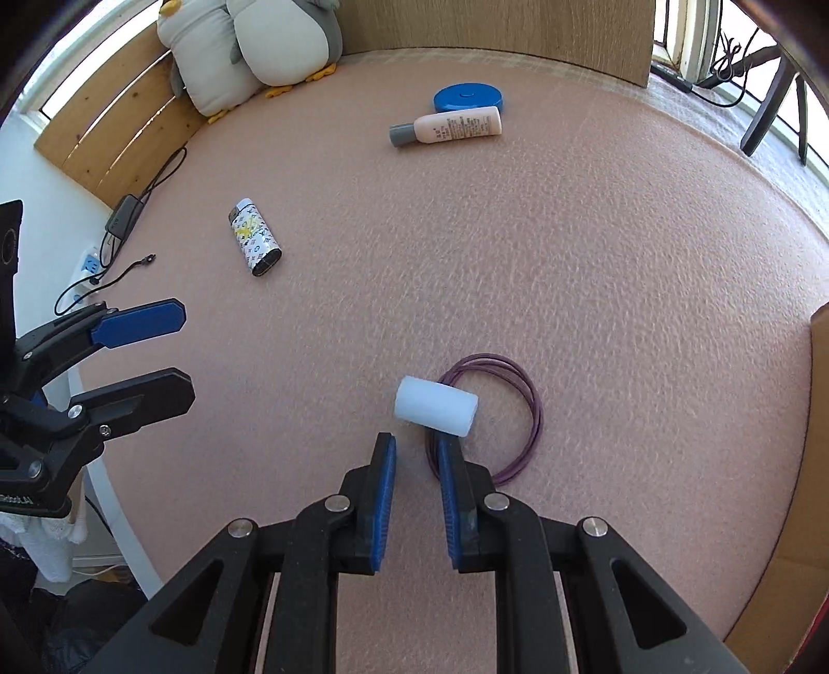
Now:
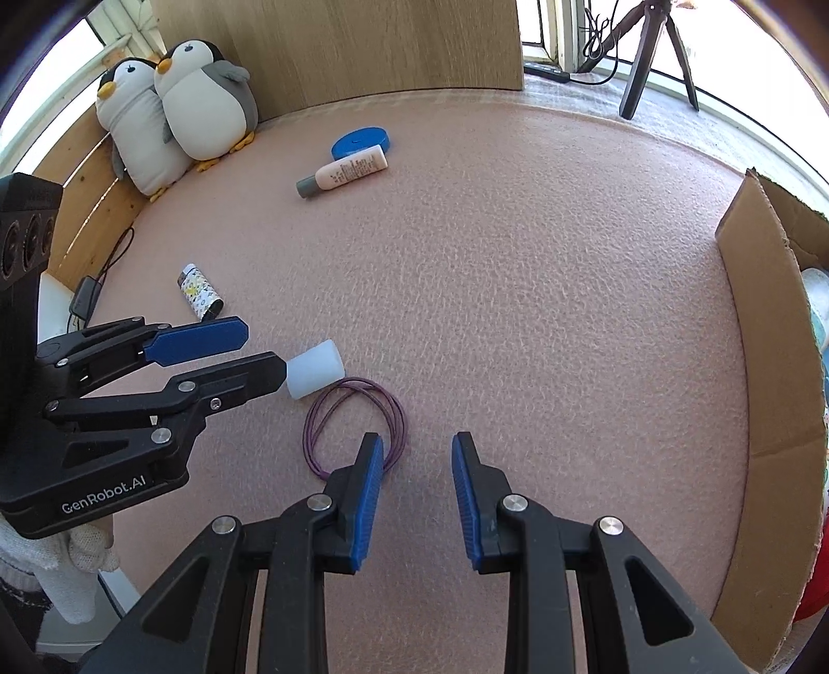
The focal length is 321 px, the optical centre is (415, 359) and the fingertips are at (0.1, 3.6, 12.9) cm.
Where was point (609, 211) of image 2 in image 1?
[730, 261]
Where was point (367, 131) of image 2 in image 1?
[478, 87]
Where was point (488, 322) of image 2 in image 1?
[601, 360]
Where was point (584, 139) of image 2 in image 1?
[710, 166]
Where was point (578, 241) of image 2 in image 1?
[700, 289]
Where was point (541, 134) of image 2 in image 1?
[669, 146]
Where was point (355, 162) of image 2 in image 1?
[465, 119]
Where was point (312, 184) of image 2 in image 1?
[408, 133]
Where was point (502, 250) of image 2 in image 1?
[627, 276]
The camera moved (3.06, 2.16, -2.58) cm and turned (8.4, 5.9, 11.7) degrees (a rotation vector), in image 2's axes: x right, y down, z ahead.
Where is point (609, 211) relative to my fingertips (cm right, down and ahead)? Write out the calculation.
Match in image 1: (730, 261)
Lens distortion: too large to triangulate
Depth by eye ≈ 15.9 cm
Right of the camera ≈ 12.2 cm
Down from the camera ≈ -9.3 cm
Offset = (right, down, depth) - fingertips = (12.2, -9.3, 15.9) - (0.1, 3.6, 12.9) = (12.1, -12.9, 3.0) cm
Between the fingers? no
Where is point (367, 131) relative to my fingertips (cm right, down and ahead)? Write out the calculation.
Match in image 1: (478, 87)
Lens distortion: too large to triangulate
Depth by eye ≈ 22.6 cm
Right of the camera ≈ -4.2 cm
Down from the camera ≈ -20.0 cm
Offset = (right, down, depth) - fingertips = (-4.2, -20.0, 22.6) - (0.1, 3.6, 12.9) = (-4.3, -23.6, 9.7) cm
Between the fingers? no
